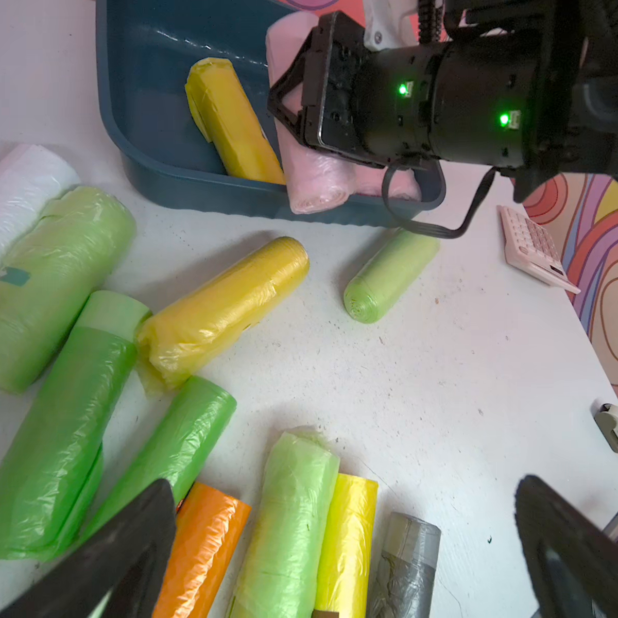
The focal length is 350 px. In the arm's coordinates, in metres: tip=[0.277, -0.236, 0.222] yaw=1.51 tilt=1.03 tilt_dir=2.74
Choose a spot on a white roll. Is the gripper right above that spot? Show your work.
White roll: pixel (16, 182)
Going straight down, the gripper lands at: (216, 496)
Offset right in the image ≈ -0.162 m
Offset up in the image ≈ 0.180 m
Image right, in the arm's axes = (cos(yaw), sin(yaw)) = (cos(1.51), sin(1.51)) = (0.061, 0.998)
Image up, in the arm's axes = (-sin(yaw), cos(yaw)) = (-0.998, 0.061)
Move = offset right × image right + offset up × image up = -0.162 × (0.061, 0.998) + 0.180 × (-0.998, 0.061) = (-0.190, -0.151) m
New position = tip + move = (0.277, -0.236) + (-0.190, -0.151) = (0.087, -0.387) m
Distance to move = √((-0.190)² + (-0.151)²) = 0.243 m
Lined up (within 0.02 m)? 0.243 ≥ 0.02, so no
